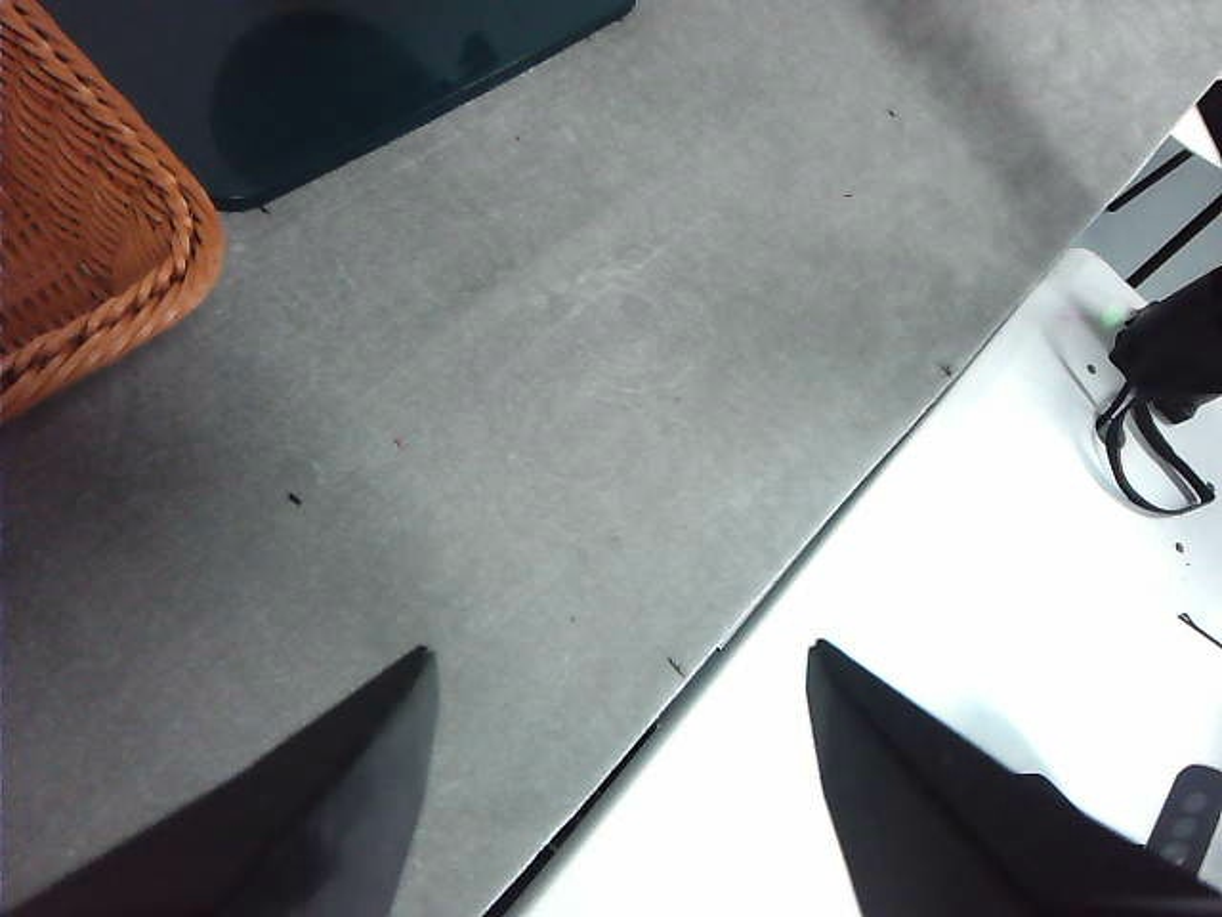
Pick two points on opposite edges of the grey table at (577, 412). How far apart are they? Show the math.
True size ≈ 25.5 cm
Endpoints: (318, 181), (770, 584)
Size in the image = √((770 - 318)² + (584 - 181)²) = 606 px
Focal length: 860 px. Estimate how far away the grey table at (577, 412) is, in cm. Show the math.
Distance = focal length · true size / size in the image = 860 · 25.5 / 606 = 36.2 cm
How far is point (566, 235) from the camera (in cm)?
39.6
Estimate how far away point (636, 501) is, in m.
0.36
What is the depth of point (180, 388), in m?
0.32
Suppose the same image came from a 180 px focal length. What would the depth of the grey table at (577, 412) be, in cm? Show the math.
Distance = focal length · true size / size in the image = 180 · 25.5 / 606 = 7.6 cm
